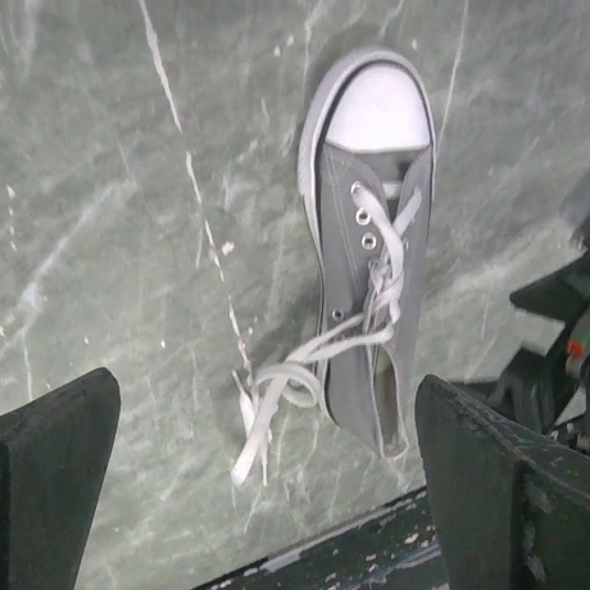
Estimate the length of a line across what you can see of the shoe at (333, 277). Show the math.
True span ≈ 22.9 cm
Edge pixels: (321, 406), (357, 50)
Span in pixels = √((357 - 321)² + (406 - 50)²) = 358 px
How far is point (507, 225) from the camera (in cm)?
42.2
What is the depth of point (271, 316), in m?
0.382
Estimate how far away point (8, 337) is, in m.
0.330
